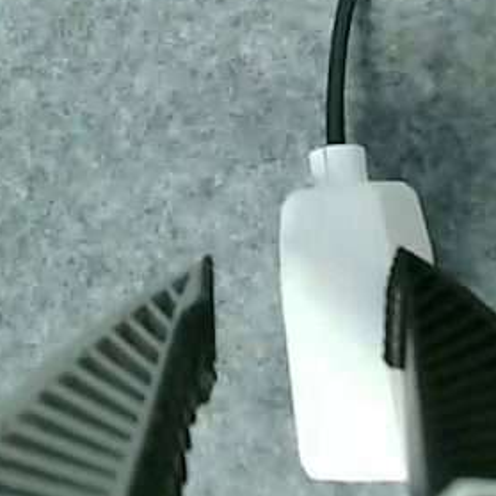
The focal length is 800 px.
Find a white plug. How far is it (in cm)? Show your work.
Position in the image: (345, 224)
Edge pixels: (356, 146), (356, 480)
Size in pixels = 480 - 146 = 334 px
Actual size: about 5.8 cm
Distance = focal length * actual size / size in pixels = 800 * 5.8 / 334 = 13.9 cm
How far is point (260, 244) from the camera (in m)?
0.17
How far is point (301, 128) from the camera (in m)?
0.17
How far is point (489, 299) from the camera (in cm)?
15.7
